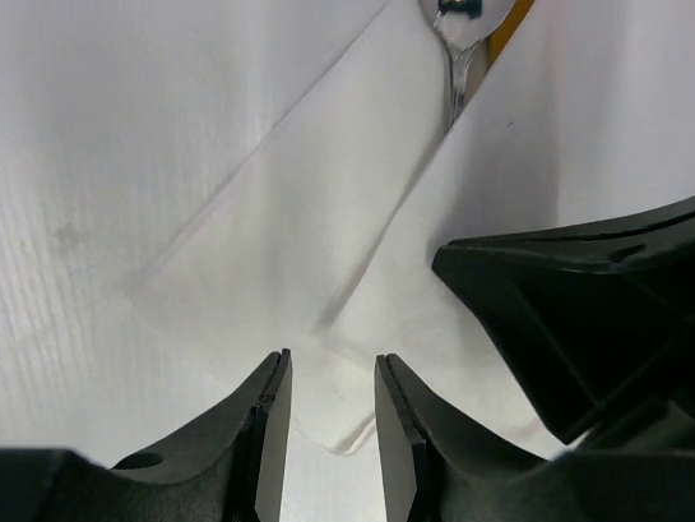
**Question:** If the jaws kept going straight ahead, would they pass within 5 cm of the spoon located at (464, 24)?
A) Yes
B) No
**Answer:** B

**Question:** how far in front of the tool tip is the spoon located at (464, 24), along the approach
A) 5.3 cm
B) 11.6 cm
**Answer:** B

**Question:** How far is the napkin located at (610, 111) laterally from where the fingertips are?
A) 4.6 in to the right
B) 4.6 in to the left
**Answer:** A

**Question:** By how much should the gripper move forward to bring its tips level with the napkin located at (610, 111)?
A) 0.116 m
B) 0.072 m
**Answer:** A

